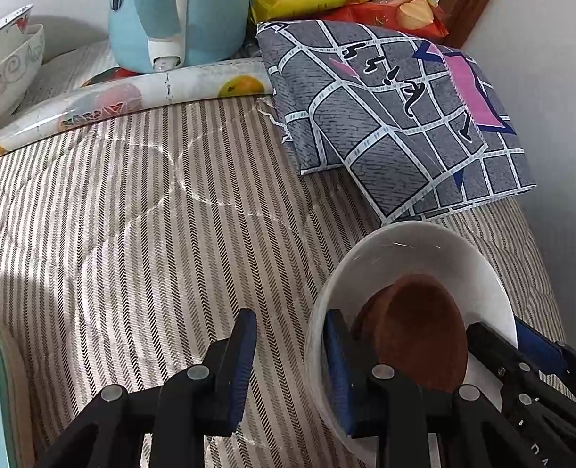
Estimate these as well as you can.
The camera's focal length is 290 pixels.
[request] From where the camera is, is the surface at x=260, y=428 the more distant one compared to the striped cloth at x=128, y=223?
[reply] nope
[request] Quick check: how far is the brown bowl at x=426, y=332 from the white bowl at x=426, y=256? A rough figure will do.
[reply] 0.04m
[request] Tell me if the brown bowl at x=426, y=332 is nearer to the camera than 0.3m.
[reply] yep
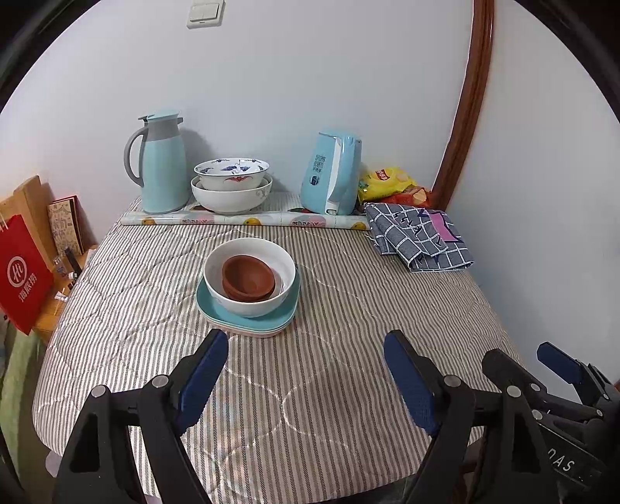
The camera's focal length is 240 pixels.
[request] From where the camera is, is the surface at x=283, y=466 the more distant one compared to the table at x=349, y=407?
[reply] nope
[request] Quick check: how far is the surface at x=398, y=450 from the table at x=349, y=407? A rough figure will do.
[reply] 0.09m
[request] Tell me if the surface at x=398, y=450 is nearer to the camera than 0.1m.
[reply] nope
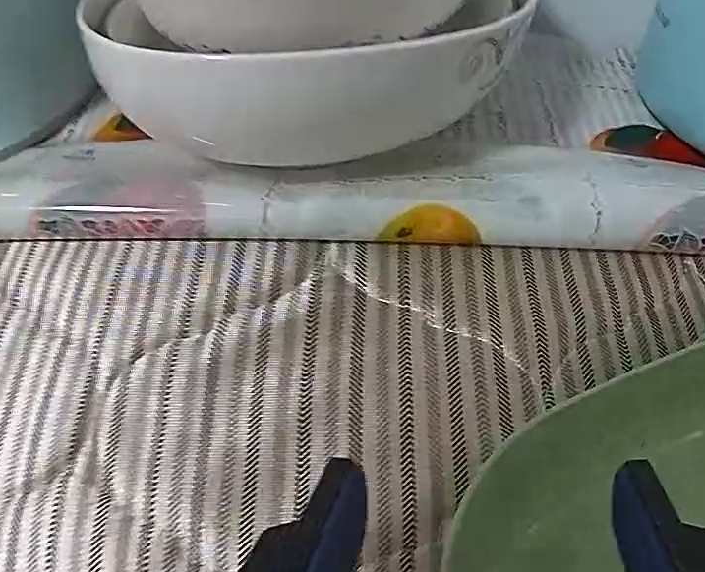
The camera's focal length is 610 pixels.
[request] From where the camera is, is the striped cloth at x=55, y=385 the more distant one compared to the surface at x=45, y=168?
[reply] nope
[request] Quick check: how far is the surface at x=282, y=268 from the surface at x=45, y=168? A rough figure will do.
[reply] 0.12m
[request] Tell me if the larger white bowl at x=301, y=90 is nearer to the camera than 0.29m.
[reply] yep
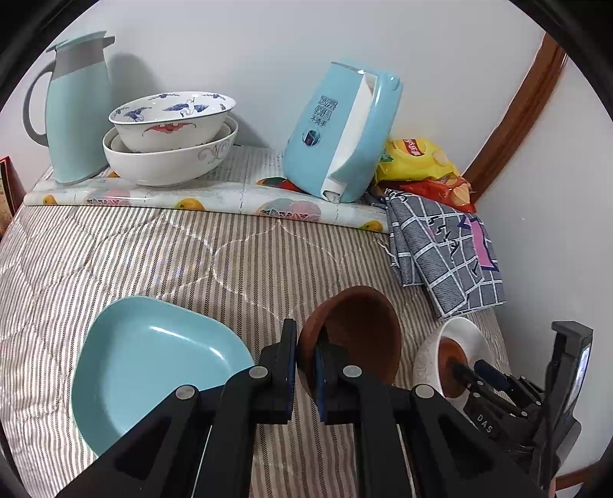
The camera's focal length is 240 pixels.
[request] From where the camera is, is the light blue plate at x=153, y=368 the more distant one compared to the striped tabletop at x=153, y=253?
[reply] nope
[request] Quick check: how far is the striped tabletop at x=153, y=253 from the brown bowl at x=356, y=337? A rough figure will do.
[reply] 0.22m
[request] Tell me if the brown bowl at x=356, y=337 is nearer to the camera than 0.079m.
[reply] nope
